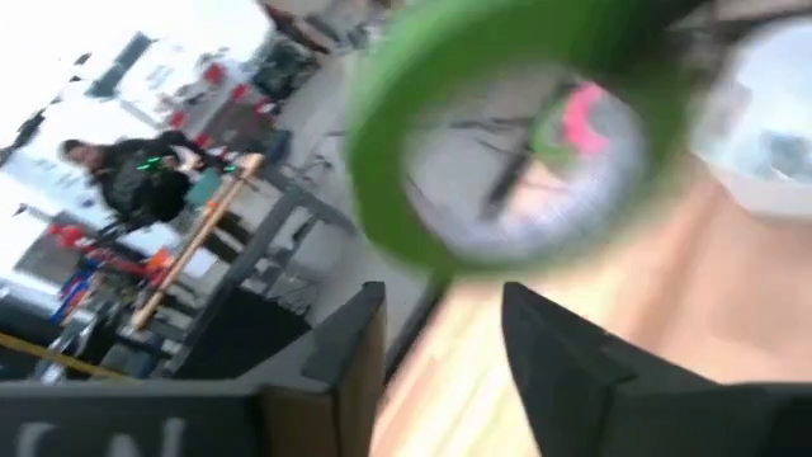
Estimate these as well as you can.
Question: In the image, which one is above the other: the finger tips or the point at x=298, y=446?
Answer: In the image, the finger tips are above the point at x=298, y=446.

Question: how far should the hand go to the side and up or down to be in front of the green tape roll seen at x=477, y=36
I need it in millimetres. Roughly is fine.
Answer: 9 millimetres to the right and 68 millimetres up, then it's aligned.

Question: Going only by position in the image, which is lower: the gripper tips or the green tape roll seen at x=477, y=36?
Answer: The gripper tips are lower in the image.

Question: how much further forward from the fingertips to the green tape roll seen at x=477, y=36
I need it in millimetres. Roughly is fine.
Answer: 33 millimetres or so.

